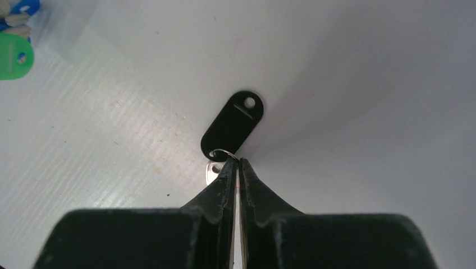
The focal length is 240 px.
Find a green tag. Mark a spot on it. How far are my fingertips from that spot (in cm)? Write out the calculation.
Where the fingertips would meet: at (237, 162), depth ~ 14.9 cm
Green tag: at (17, 55), depth ~ 11.8 cm
Forward = object depth - fingertip depth = 11.8 - 14.9 = -3.1 cm
Right of the fingertips ~ -10.8 cm
Down from the fingertips ~ -5.6 cm
Distance = sqrt(forward**2 + right**2 + down**2) = sqrt((-3.1)**2 + (-10.8)**2 + (-5.6)**2) = 12.6 cm
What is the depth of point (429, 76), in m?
0.129
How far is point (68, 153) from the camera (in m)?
0.160
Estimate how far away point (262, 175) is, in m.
0.154
